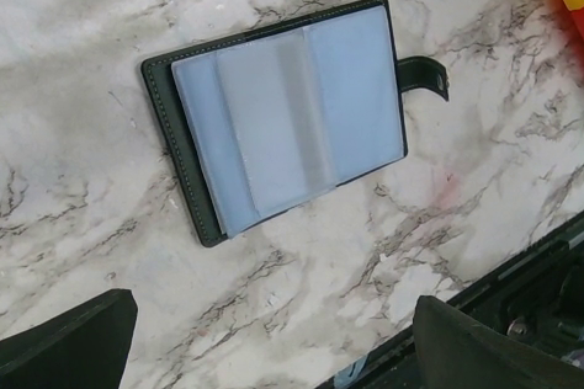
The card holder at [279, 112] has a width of 9.8cm.
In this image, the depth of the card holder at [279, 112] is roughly 26.9cm.
